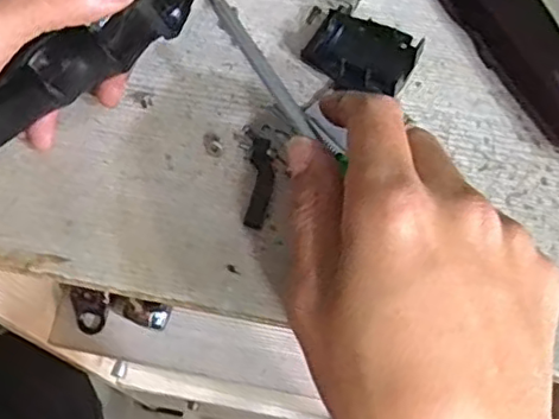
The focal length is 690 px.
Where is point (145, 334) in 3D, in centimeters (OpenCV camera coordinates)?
(-11.3, 10.5, 57.1)

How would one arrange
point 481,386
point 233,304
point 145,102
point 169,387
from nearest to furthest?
point 481,386 → point 233,304 → point 145,102 → point 169,387

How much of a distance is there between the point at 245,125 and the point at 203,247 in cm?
6.4

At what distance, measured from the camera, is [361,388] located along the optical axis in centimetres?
21.1

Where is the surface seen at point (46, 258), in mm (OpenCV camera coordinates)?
(-106, 22, 309)

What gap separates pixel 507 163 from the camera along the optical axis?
0.327 meters

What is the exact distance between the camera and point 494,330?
214 mm

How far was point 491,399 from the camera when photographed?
0.206m

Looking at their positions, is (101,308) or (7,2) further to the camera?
(101,308)

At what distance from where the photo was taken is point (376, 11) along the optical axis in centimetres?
35.6

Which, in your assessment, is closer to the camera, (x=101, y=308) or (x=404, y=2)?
(x=404, y=2)

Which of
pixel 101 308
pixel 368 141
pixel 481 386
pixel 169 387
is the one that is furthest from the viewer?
pixel 169 387

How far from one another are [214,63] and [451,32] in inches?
4.76

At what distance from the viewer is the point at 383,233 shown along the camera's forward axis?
215 millimetres

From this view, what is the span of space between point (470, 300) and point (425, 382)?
0.029 m

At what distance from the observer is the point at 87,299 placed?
0.552 metres

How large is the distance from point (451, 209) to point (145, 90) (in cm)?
17.6

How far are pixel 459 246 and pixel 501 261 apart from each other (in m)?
0.018

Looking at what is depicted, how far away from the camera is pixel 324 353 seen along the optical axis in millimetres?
224

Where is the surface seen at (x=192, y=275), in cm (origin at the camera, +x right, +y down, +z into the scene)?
(-3.9, 3.0, 30.8)

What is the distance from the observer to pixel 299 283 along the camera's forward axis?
243 mm

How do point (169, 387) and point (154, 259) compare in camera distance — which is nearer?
point (154, 259)
